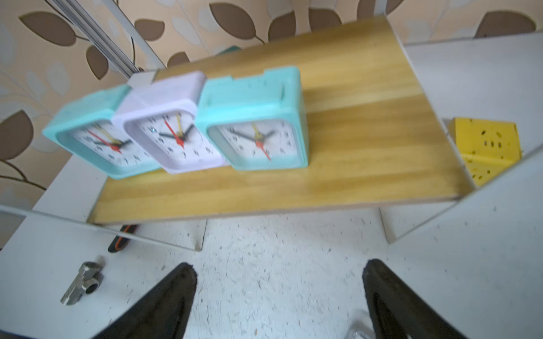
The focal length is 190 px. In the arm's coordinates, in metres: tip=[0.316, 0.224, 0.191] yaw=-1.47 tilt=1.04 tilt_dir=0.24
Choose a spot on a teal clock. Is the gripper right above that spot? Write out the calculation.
Teal clock: pixel (251, 120)
Where the gripper would land: (309, 286)
Error right in the image ≈ -0.006 m
Error up in the image ≈ 0.067 m
Image right, in the arm's axes = (cos(yaw), sin(yaw)) = (cos(-1.47), sin(-1.47)) = (0.101, -0.995)
Image up, in the arm's axes = (-sin(yaw), cos(yaw)) = (0.995, 0.101)
Move = error right × image right + error up × image up = -0.006 × (0.101, -0.995) + 0.067 × (0.995, 0.101) = (0.066, 0.013) m
New position = tip + move = (0.316, 0.224) + (0.066, 0.013) = (0.382, 0.237) m
Length of the move = √(0.066² + 0.013²) = 0.067 m
Lined up (within 0.02 m)? 0.067 ≥ 0.02, so no
